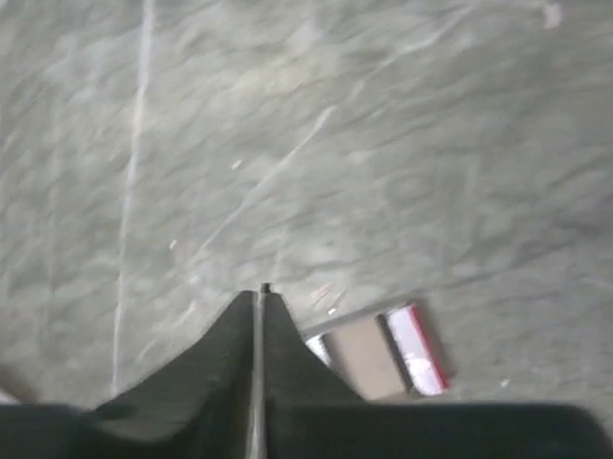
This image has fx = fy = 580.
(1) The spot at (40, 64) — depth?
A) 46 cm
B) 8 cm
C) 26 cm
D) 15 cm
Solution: C
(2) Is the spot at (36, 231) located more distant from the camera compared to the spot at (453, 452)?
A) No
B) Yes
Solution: B
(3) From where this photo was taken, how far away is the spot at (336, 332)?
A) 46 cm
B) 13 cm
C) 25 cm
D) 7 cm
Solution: C
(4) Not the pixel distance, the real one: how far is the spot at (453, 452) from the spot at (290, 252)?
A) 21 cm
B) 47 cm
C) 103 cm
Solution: A
